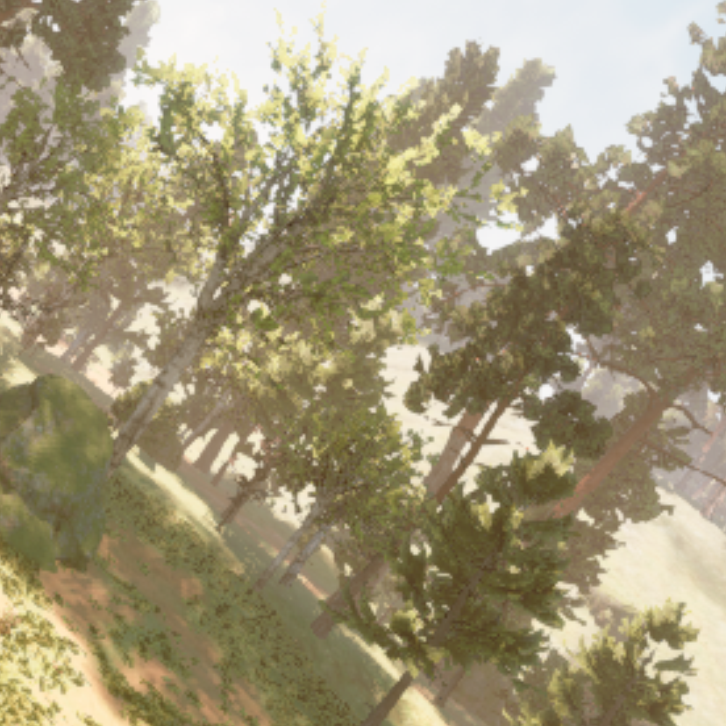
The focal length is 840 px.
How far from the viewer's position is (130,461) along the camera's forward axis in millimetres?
41642

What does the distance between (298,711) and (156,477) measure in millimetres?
15487

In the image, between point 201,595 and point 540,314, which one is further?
point 540,314

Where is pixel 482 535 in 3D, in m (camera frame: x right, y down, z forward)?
(4.31, 6.58, 35.16)

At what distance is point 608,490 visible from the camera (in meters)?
61.8

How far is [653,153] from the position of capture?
6945 centimetres

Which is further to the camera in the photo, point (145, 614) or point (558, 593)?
point (558, 593)

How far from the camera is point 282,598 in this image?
40523 mm

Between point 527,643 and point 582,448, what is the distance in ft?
29.5

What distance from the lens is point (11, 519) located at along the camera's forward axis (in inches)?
1096

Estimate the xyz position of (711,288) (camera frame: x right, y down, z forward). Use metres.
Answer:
(19.43, -4.63, 52.95)

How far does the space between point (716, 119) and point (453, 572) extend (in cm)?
4138

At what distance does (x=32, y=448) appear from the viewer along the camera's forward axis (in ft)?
97.8

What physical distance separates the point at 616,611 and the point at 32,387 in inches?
2454

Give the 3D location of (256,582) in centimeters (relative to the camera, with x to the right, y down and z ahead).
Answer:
(-510, 983, 3889)

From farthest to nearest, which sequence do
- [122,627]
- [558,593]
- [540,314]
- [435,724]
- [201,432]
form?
1. [201,432]
2. [435,724]
3. [540,314]
4. [558,593]
5. [122,627]

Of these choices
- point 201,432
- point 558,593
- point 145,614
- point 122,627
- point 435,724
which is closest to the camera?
point 122,627

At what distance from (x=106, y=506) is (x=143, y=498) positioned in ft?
9.03

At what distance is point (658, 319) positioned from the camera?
62.7 meters

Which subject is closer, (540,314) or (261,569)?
(540,314)

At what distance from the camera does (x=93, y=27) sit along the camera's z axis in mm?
38305

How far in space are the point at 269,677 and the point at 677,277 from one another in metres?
35.3

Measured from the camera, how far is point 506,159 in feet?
205
